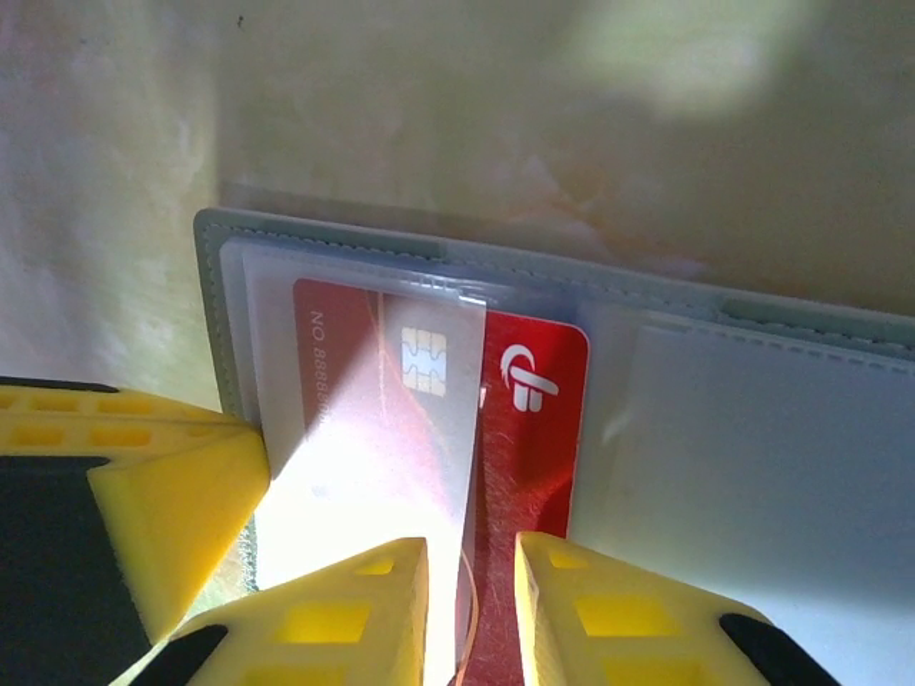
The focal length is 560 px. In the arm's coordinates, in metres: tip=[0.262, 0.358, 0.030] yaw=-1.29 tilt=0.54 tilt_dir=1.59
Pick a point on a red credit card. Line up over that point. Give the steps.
Red credit card: pixel (532, 415)
Going straight down, the gripper lands at: (489, 541)
Error right in the image ≈ 0.008 m
Error up in the image ≈ 0.026 m
Image right, in the arm's axes = (cos(yaw), sin(yaw)) = (cos(-1.29), sin(-1.29)) = (0.277, -0.961)
Image up, in the arm's axes = (-sin(yaw), cos(yaw)) = (0.961, 0.277)
Move = error right · image right + error up · image up = 0.008 · (0.277, -0.961) + 0.026 · (0.961, 0.277) = (0.027, 0.000) m
Goal = tip + move = (0.262, 0.358) + (0.027, 0.000) = (0.289, 0.358) m
Distance to move = √(0.027² + 0.000²) = 0.027 m
Already lined up (within 0.02 m)? 0.027 ≥ 0.02, so no
